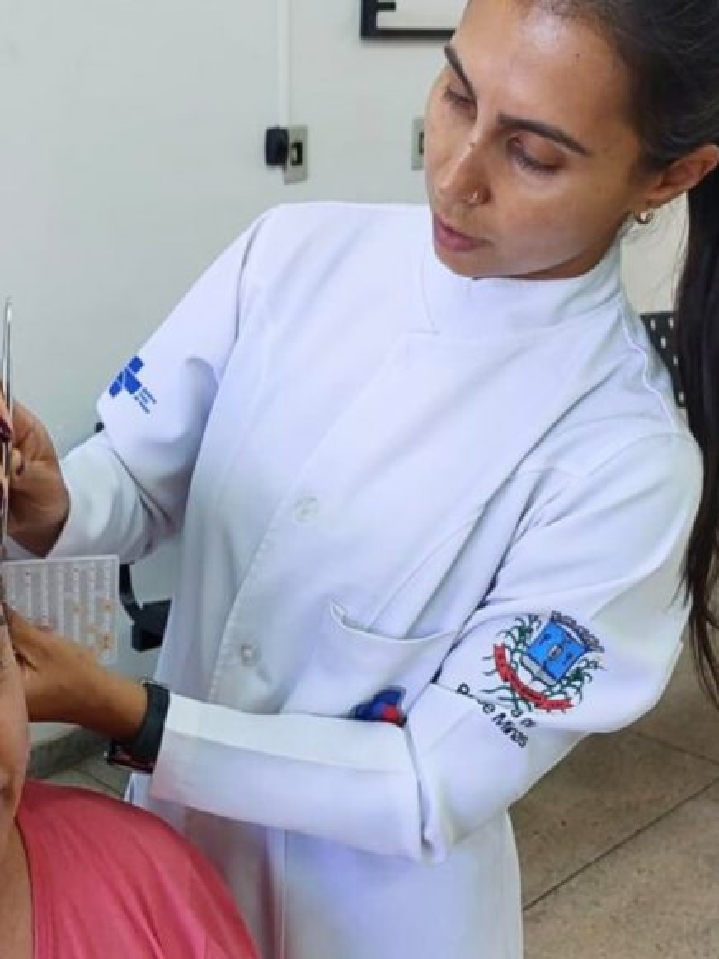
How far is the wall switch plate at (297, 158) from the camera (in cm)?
254.1
